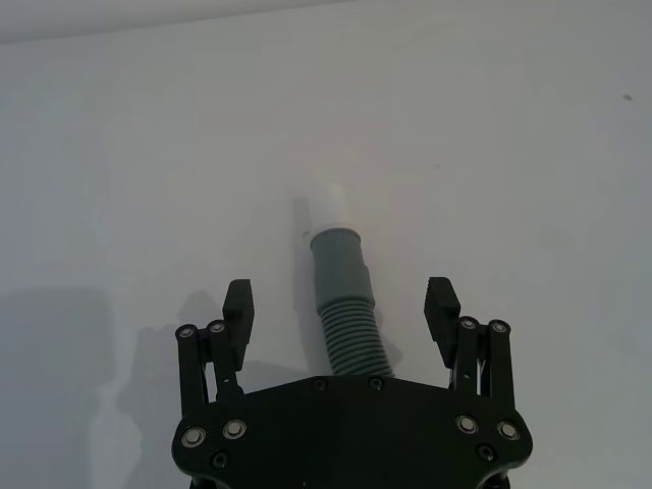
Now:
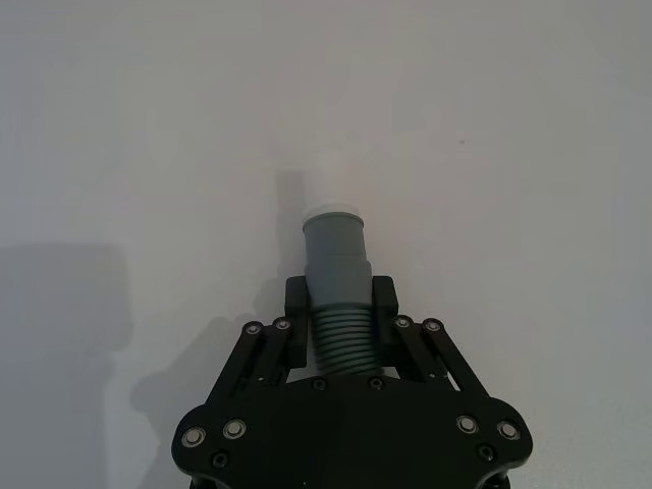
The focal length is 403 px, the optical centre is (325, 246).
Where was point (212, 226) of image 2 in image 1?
[227, 248]
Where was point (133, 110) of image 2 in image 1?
[157, 152]
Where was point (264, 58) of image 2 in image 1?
[267, 105]
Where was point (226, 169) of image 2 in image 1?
[238, 200]
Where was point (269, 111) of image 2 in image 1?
[272, 149]
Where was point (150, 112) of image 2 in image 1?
[171, 154]
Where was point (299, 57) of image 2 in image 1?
[296, 103]
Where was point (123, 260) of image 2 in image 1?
[152, 279]
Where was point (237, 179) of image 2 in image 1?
[247, 208]
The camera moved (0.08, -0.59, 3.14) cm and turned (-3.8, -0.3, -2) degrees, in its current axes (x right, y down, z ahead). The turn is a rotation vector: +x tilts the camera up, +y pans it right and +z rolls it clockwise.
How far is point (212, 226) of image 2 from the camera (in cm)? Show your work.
In image 1: (227, 248)
Lens distortion: small
Without the rotation = (227, 248) rotated by (3.8, 0.3, 2) degrees = (229, 218)
Disparity in x = 229 - 212 = 17 px
Pixels from centre = 229 - 325 = -96 px
Depth = (focal length * move right - pixels from centre * move ahead) / disparity = (403 * 0.08 - (-96) * 3.14) / 17 = (32.24 - (-301.44)) / 17 = 333.68 / 17 = 19.6 cm
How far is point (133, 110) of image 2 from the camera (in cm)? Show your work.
In image 1: (157, 152)
Lens distortion: small
Without the rotation = (157, 152) rotated by (3.8, 0.3, 2) degrees = (160, 118)
Disparity in x = 160 - 133 = 27 px
Pixels from centre = 160 - 325 = -165 px
Depth = (focal length * move right - pixels from centre * move ahead) / disparity = (403 * 0.08 - (-165) * 3.14) / 27 = (32.24 - (-518.1)) / 27 = 550.34 / 27 = 20.4 cm
